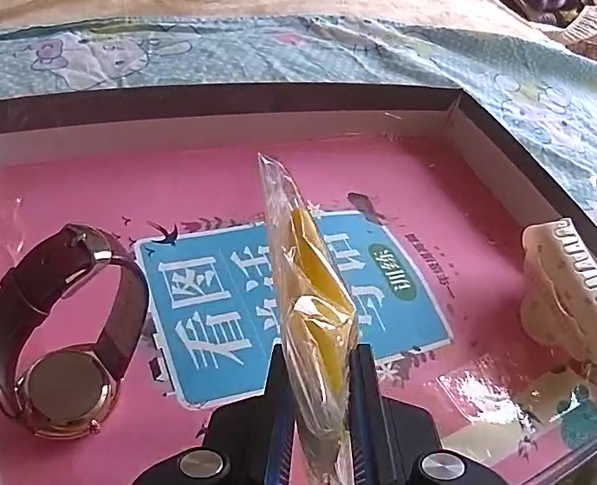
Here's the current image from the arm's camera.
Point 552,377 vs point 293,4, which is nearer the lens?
point 552,377
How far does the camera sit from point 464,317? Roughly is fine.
23 cm
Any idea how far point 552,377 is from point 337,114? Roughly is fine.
18 cm
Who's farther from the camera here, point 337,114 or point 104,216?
point 337,114
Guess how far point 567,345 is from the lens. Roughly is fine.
22 cm
